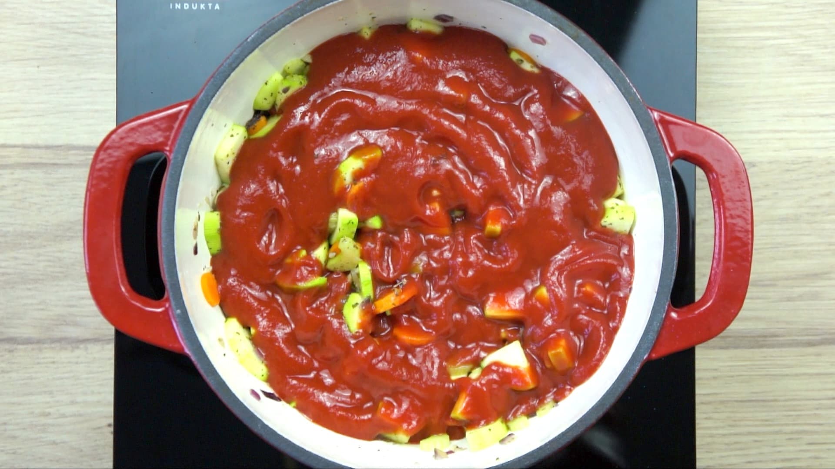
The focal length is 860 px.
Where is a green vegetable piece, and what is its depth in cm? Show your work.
Position in the image: (244, 348)
Edge pixels: (226, 319), (264, 381)
Apparent size = √((264 − 226)² + (381 − 319)²) = 73 px
Actual size ≈ 3.7 cm
Distance = focal length × actual size ÷ apparent size = 860 × 3.7 ÷ 73 = 43.6 cm
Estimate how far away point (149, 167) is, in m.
0.460
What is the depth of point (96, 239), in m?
0.396
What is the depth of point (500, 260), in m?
0.434
